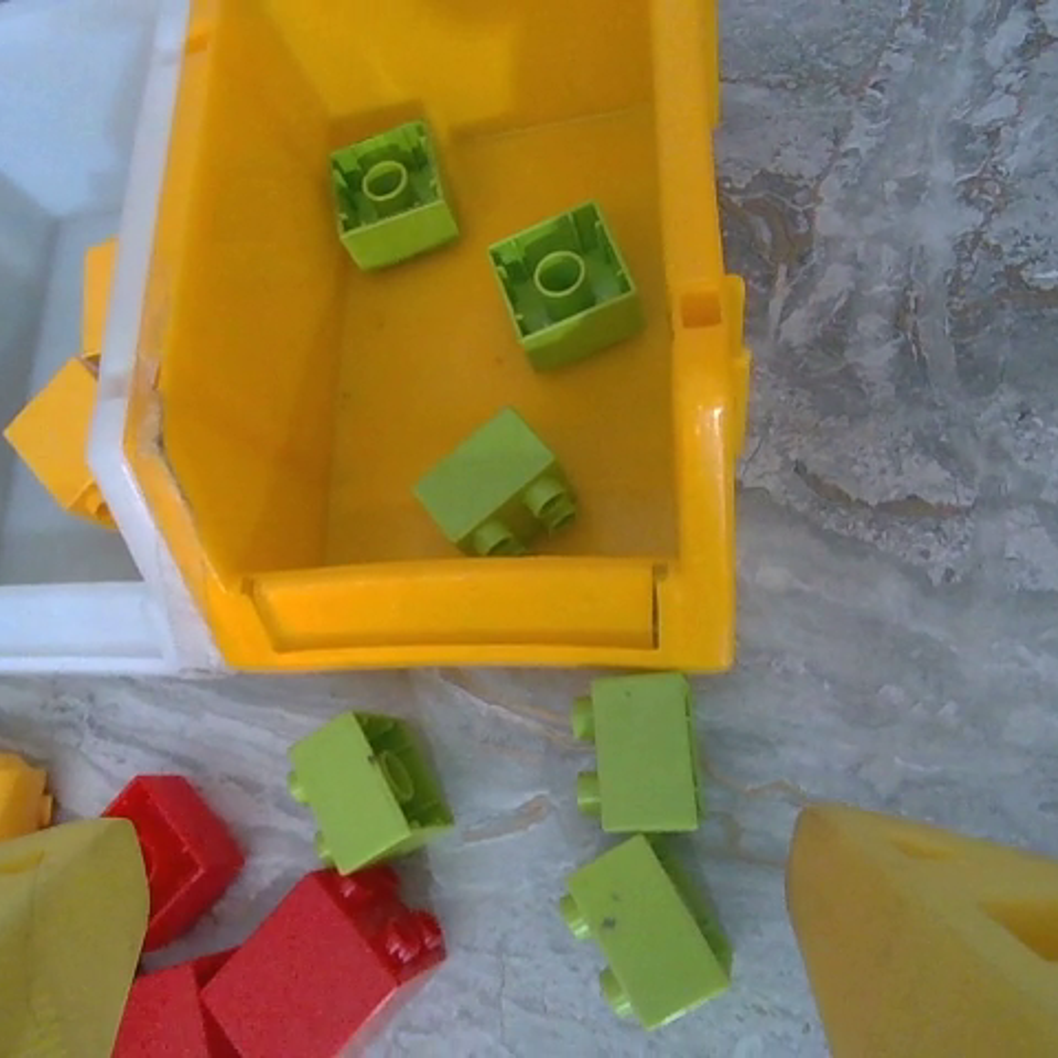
Someone behind the camera has a finger on the green brick at pixel <569, 287>. Should I tell them to slide it right or left to reach the green square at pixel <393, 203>? -> left
Suppose a calibration error shifted a marker from the green brick at pixel <569, 287> to the green square. In which direction is the shift, right or left? -> left
